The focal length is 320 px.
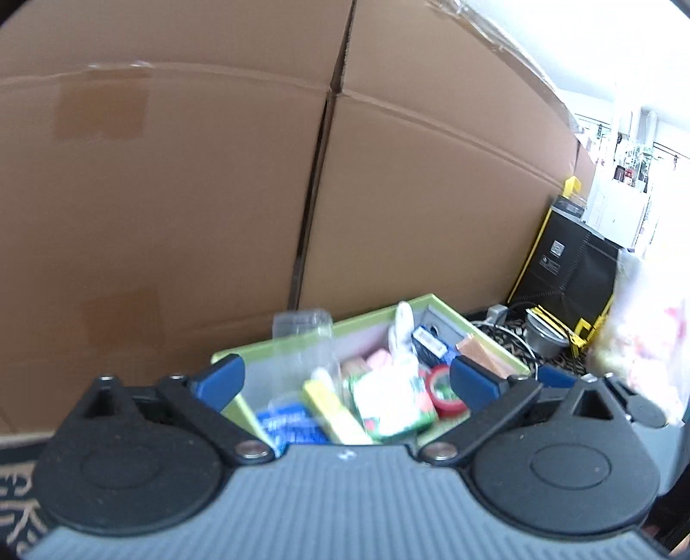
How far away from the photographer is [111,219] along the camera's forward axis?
170 millimetres

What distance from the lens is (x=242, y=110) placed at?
191mm

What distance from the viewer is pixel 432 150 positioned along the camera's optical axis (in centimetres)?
30.4

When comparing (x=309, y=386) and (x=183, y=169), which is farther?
(x=309, y=386)

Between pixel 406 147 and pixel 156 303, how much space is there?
0.849 feet

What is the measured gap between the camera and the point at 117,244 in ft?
0.59

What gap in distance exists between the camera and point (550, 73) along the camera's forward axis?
1.67 m

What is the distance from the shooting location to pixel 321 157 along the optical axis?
0.25m

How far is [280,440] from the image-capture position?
0.21 meters

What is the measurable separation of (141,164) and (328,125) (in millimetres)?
144

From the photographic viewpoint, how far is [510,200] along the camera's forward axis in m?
0.44

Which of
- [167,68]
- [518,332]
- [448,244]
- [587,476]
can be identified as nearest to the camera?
[587,476]

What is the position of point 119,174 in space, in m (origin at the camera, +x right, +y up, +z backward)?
(-0.146, 0.067, -0.161)

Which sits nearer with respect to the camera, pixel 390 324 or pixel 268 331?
pixel 268 331

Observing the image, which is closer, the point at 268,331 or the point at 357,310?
the point at 268,331

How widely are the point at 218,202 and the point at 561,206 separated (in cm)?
61.9

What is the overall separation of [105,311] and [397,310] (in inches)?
10.87

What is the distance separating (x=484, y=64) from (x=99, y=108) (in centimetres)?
37.6

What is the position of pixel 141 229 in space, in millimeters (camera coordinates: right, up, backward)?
(-141, 34, -188)

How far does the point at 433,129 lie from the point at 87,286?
33.7 centimetres

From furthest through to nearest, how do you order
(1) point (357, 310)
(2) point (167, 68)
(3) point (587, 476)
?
(1) point (357, 310), (2) point (167, 68), (3) point (587, 476)

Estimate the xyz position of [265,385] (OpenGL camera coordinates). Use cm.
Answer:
(-6.9, -9.3, -26.2)

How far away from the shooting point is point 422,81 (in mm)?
255
